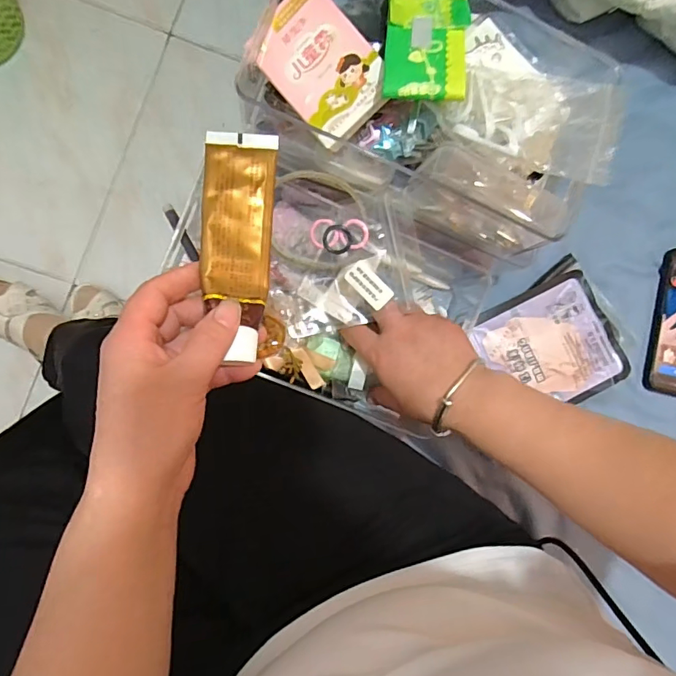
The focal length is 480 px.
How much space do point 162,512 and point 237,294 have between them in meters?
0.132

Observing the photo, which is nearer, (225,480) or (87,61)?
(225,480)

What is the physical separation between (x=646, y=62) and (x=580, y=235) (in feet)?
0.663

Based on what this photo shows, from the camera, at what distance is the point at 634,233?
19.90 inches

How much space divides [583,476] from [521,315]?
0.639ft

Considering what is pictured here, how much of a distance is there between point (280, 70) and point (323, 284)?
0.536 feet

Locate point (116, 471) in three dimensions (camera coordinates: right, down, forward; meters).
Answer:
(-0.107, 0.065, 0.233)

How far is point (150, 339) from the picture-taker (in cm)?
26.4

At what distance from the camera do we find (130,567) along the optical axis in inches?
8.95

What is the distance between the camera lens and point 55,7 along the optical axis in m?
0.921

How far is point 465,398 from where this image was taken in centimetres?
34.0

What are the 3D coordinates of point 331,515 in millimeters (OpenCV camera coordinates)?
(-4, 129, 349)

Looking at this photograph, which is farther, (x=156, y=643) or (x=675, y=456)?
(x=675, y=456)

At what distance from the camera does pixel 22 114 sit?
867 mm

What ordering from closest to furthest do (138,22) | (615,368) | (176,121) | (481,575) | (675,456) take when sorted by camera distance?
(675,456), (481,575), (615,368), (176,121), (138,22)

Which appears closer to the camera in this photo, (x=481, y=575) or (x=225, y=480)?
(x=481, y=575)

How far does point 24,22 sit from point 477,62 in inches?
37.58

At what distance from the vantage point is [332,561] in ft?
1.094

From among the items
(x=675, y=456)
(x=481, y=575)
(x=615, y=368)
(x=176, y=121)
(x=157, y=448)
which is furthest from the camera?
(x=176, y=121)

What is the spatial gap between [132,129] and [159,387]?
789 millimetres

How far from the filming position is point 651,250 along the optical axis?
20.18 inches

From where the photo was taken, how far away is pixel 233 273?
301 millimetres

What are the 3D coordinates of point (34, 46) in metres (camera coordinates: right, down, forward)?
(-0.559, -0.536, 0.893)
